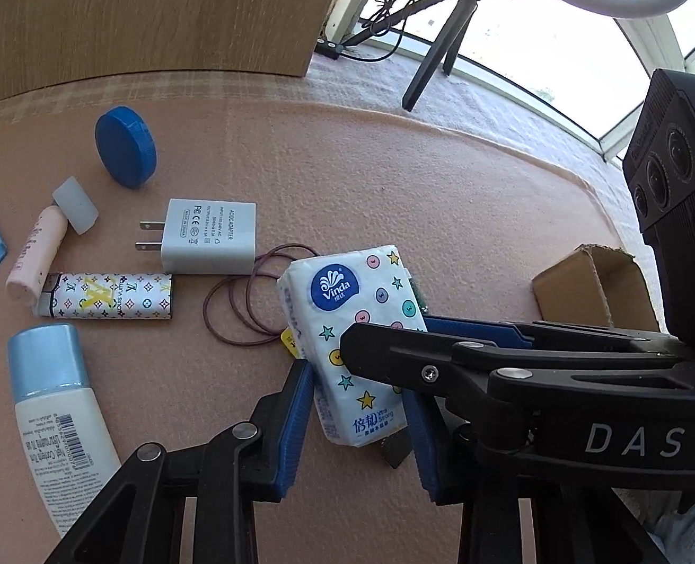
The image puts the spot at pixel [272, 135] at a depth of 21.7 cm.
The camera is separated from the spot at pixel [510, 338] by 11.6 cm.
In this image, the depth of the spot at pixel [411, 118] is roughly 29.0 cm.
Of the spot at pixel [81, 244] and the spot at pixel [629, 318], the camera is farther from the spot at pixel [629, 318].
